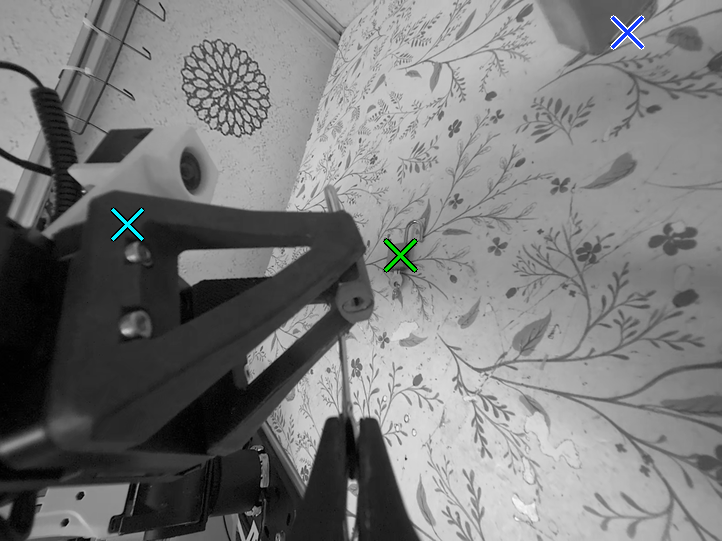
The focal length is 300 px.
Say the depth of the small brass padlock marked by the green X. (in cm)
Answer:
About 29.9 cm.
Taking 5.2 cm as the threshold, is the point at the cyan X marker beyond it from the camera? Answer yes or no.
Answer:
Yes.
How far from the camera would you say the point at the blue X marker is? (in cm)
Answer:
About 20.2 cm.
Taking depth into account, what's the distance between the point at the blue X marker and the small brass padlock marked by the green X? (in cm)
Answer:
About 21.7 cm.
